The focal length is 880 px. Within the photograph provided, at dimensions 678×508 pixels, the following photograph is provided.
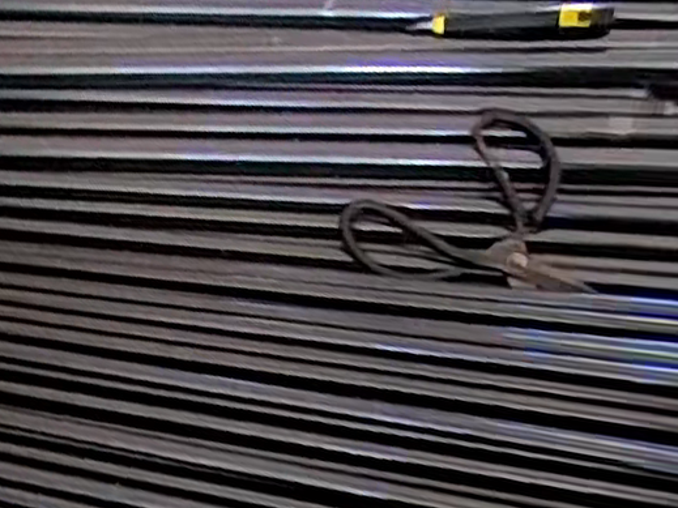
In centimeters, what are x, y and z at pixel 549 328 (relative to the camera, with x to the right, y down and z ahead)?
(12.4, 4.4, 53.9)

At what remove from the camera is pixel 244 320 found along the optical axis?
0.535 metres

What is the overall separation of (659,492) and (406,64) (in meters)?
0.372

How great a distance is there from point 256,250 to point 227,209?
0.040 m

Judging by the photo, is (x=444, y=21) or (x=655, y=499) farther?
(x=444, y=21)

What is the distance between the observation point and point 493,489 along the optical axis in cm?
47.4

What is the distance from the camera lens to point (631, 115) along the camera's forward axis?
0.687 meters

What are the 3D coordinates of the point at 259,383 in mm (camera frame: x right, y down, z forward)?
(-46, 75, 508)

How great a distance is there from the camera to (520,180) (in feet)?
2.151

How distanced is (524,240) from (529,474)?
199 mm

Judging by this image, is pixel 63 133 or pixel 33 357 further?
pixel 63 133

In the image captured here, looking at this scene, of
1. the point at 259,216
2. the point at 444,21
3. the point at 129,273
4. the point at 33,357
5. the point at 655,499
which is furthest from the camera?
the point at 444,21

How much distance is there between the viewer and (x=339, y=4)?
0.743 meters

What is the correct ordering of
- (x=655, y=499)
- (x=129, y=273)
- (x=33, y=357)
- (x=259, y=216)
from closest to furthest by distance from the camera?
(x=655, y=499)
(x=33, y=357)
(x=129, y=273)
(x=259, y=216)

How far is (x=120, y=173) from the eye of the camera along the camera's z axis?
0.652 meters

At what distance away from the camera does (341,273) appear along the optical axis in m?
0.588

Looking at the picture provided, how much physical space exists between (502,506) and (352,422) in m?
0.089

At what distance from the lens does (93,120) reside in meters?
0.687

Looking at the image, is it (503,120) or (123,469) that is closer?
(123,469)

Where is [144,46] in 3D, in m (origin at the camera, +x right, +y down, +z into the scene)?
(-0.161, -0.173, 0.720)

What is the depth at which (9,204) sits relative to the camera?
64.0cm

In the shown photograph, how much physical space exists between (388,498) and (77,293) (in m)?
0.234

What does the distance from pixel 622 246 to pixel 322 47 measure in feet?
0.906
